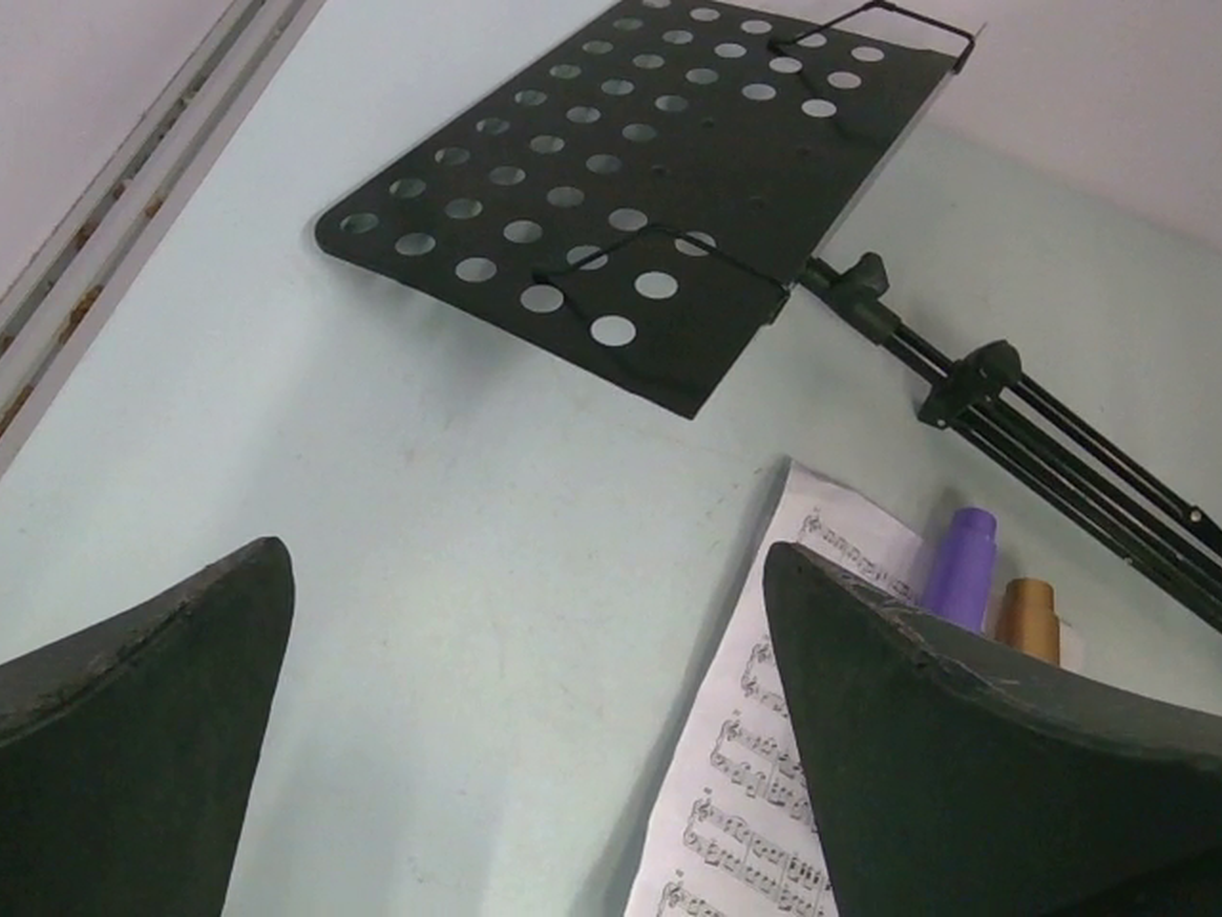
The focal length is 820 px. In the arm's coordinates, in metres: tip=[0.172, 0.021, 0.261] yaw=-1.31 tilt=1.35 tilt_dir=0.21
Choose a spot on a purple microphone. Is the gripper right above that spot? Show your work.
Purple microphone: at (965, 564)
Spot straight below the gripper: (391, 748)
Gap right in the image: about 0.314 m
Gap up in the image: about 0.105 m
Image right, in the arm's axes = (cos(yaw), sin(yaw)) = (cos(-1.31), sin(-1.31)) = (0.258, -0.966)
Image up, in the arm's axes = (-sin(yaw), cos(yaw)) = (0.966, 0.258)
Move = gap right * image right + gap up * image up = 0.314 * (0.258, -0.966) + 0.105 * (0.966, 0.258) = (0.182, -0.276) m
Target = tip + move = (0.172, 0.021) + (0.182, -0.276) = (0.354, -0.255) m
Distance to move = sqrt(0.182^2 + (-0.276)^2) = 0.331 m
Lined up (within 0.02 m)? 0.331 >= 0.02, so no
